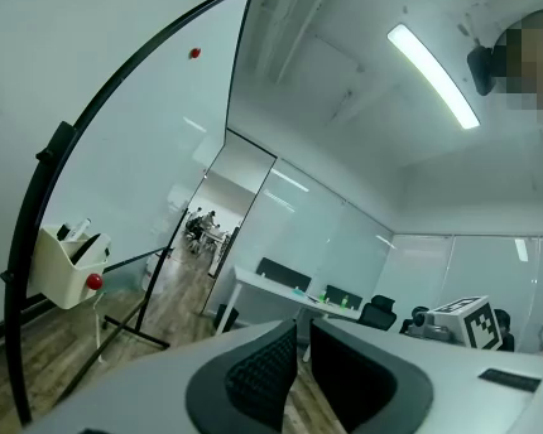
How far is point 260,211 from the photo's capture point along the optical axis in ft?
8.454

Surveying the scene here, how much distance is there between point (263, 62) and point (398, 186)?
312.7cm

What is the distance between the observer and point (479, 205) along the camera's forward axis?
1730mm

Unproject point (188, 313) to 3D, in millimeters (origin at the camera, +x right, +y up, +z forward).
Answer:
(-1052, -1172, 2149)

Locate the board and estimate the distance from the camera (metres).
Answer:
(148, 150), 0.516 metres

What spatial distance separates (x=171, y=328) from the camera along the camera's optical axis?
168.2cm

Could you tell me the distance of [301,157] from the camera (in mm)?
2773

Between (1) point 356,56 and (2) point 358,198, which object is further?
(2) point 358,198

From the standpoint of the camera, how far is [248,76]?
2.593 m

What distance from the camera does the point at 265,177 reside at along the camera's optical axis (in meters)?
2.629

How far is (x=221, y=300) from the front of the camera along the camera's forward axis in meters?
2.375

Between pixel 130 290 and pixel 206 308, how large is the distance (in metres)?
0.952

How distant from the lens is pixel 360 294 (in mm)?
2828

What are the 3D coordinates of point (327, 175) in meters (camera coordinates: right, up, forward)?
(0.863, 0.651, 2.847)

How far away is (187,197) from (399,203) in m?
3.537

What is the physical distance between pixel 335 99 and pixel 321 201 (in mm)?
1625

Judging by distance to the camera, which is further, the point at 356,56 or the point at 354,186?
the point at 354,186

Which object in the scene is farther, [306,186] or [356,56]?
[306,186]
